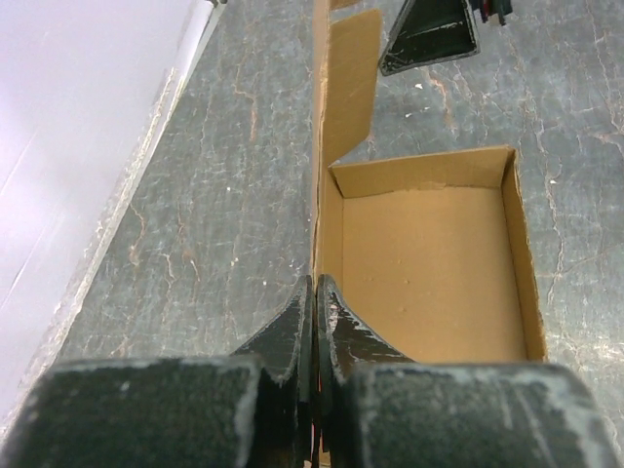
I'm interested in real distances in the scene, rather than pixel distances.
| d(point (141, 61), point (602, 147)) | 62.6 cm |
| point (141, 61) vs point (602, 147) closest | point (602, 147) |
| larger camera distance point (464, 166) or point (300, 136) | point (300, 136) |
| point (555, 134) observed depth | 42.2 cm |
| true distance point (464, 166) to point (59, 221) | 50.1 cm |
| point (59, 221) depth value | 49.2 cm |
